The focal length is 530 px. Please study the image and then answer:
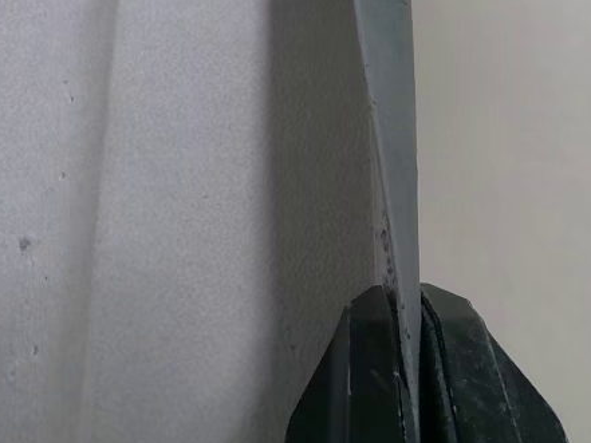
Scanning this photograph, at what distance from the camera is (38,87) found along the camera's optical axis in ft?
0.413

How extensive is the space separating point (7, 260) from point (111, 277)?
0.022 m

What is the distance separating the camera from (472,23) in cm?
11.9

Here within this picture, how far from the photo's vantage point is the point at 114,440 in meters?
0.095

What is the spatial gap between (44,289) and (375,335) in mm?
71

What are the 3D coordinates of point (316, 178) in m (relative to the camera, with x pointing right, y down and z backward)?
(0.004, -0.009, -0.112)

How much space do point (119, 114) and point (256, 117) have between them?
0.101 ft

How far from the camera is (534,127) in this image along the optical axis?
0.111 meters

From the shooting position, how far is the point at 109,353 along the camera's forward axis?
103mm

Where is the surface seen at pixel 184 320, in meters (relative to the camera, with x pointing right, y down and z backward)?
(-0.021, 0.019, -0.103)

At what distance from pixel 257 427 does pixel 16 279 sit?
0.057 meters

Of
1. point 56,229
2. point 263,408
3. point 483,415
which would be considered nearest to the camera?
point 483,415

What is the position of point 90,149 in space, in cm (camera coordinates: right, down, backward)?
(-4.5, -1.6, -12.1)

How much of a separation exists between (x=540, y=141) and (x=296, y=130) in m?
0.053

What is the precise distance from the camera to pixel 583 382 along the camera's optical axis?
0.095m

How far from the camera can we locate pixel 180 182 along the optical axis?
4.56 inches

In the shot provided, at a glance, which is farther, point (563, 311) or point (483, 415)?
point (563, 311)

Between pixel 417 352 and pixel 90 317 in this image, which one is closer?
pixel 417 352

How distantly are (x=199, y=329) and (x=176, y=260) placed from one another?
0.051 ft

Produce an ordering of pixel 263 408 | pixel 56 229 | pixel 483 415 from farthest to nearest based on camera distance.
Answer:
pixel 56 229, pixel 263 408, pixel 483 415

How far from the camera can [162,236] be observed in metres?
0.111

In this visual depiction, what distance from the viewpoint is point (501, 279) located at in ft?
0.332

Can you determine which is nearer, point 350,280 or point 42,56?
point 350,280
